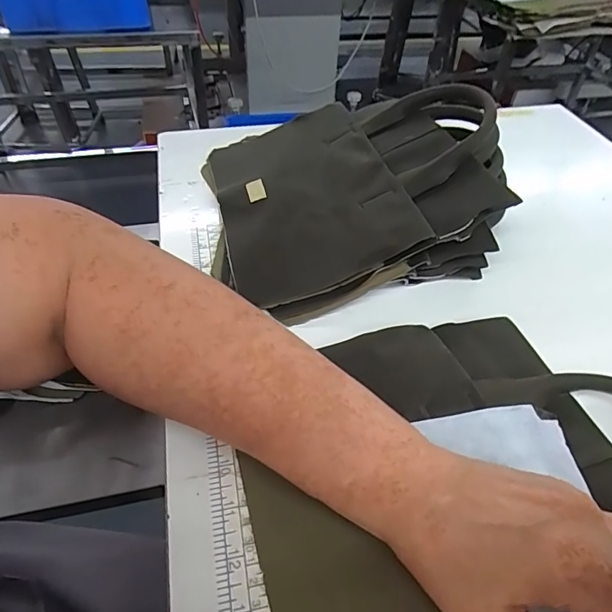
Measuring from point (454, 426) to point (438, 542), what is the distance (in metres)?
0.089

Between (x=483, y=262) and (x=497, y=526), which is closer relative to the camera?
(x=497, y=526)

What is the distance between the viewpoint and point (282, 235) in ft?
1.325

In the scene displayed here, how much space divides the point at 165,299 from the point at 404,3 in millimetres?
2676

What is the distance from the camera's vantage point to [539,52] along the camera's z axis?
2.372m

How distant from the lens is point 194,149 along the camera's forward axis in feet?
1.754

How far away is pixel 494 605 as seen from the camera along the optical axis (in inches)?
7.96

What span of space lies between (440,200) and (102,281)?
26.7 centimetres

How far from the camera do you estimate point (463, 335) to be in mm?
346

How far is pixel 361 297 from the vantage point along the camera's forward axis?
372 millimetres

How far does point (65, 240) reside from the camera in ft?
0.798

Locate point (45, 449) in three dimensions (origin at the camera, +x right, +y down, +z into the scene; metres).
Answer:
(-0.307, 0.169, 0.563)

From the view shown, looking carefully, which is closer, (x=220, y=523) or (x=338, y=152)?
(x=220, y=523)

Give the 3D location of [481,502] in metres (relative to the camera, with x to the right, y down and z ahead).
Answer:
(0.079, 0.089, 0.215)

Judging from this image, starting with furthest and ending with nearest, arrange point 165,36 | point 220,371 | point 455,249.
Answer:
point 165,36, point 455,249, point 220,371

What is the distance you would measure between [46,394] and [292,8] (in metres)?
1.532

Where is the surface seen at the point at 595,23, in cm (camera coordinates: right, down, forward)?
(89.1, -87.1, 147.1)

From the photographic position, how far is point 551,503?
20.9 cm

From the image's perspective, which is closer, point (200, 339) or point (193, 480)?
point (200, 339)

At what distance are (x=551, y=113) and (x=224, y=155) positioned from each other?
0.449 metres

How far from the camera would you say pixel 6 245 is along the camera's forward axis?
0.745 ft

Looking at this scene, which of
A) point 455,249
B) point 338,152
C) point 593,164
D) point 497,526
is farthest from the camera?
point 593,164

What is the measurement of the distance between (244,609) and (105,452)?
39.4 cm
